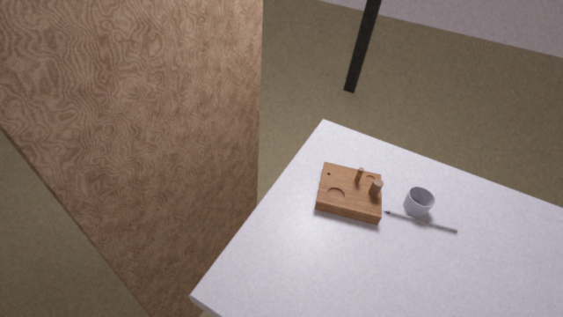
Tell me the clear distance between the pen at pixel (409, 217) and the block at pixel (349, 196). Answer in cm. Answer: 0.9
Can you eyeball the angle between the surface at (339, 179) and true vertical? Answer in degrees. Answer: 90
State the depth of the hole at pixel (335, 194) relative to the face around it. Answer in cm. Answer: 0.5
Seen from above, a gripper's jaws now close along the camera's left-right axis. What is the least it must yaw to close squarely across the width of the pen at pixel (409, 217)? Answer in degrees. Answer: 78
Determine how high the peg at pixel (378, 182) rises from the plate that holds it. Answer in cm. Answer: 3.5
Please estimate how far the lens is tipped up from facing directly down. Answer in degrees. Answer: 46
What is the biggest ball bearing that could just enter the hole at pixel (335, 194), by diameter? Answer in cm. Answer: 3.6
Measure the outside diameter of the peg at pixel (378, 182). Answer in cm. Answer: 2.0
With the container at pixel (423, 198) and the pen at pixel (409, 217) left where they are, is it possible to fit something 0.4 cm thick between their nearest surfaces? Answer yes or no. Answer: Yes.
